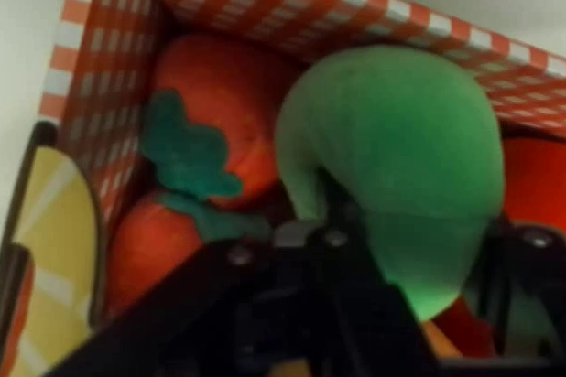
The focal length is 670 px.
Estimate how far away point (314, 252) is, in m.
0.123
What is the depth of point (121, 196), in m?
0.196
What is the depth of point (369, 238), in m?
0.141
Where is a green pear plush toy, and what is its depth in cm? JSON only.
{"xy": [387, 123], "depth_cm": 14.8}
